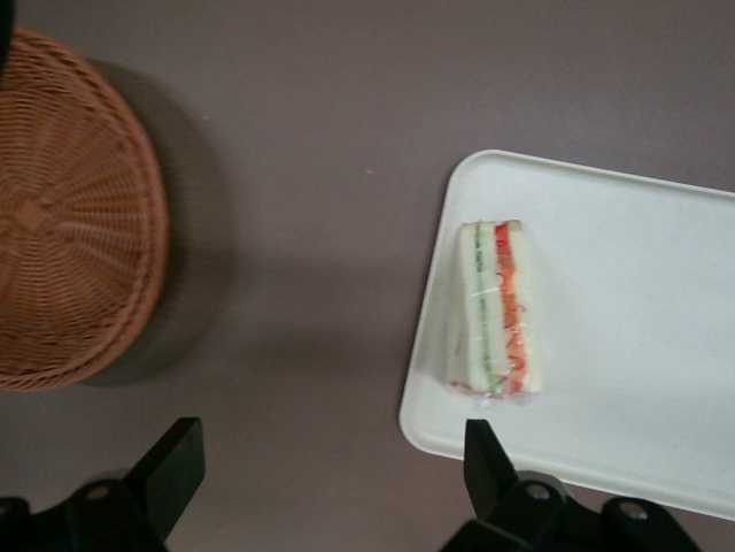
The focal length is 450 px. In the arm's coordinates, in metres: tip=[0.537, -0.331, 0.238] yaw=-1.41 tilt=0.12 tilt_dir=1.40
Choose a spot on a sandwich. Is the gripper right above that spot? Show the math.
Sandwich: at (495, 308)
Where the gripper would land: (385, 307)
Offset right in the image ≈ 0.083 m
Offset up in the image ≈ 0.013 m
Image right, in the arm's axes = (cos(yaw), sin(yaw)) = (cos(-1.41), sin(-1.41)) = (0.160, -0.987)
Image up, in the arm's axes = (-sin(yaw), cos(yaw)) = (0.987, 0.160)
Move = offset right * image right + offset up * image up = 0.083 * (0.160, -0.987) + 0.013 * (0.987, 0.160) = (0.026, -0.080) m
New position = tip + move = (0.537, -0.331) + (0.026, -0.080) = (0.563, -0.411) m
Distance to move = sqrt(0.026^2 + (-0.080)^2) = 0.084 m
Lined up (within 0.02 m)? 0.084 >= 0.02, so no
